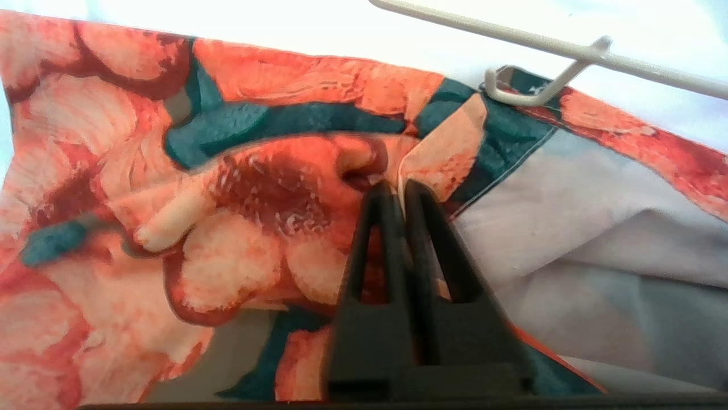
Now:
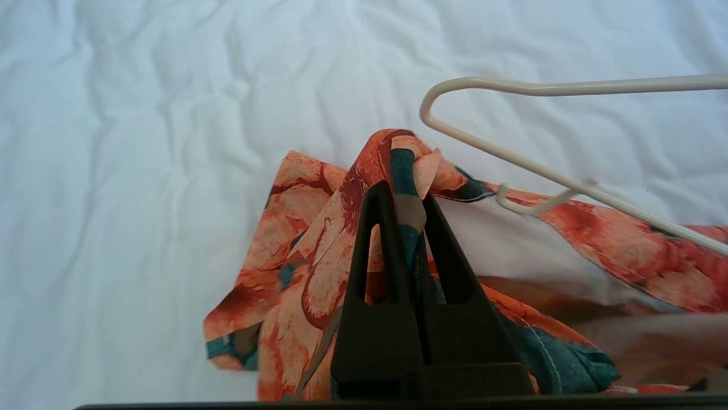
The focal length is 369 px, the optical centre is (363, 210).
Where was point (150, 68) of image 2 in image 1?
out of view
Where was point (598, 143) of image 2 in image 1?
out of view
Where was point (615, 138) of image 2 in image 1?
out of view
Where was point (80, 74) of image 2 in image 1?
out of view
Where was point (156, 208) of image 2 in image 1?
out of view
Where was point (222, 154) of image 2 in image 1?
out of view
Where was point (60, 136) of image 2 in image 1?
out of view
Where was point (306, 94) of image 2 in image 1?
out of view
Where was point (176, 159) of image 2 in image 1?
out of view
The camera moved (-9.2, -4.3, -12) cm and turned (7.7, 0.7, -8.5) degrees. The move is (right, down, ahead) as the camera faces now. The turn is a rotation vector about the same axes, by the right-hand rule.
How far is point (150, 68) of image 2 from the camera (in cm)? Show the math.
Same point in image 1: out of view, so can't triangulate
Depth by eye ≈ 31.0 cm
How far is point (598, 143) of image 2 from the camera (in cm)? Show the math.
Same point in image 1: out of view, so can't triangulate
Depth by eye ≈ 29.5 cm
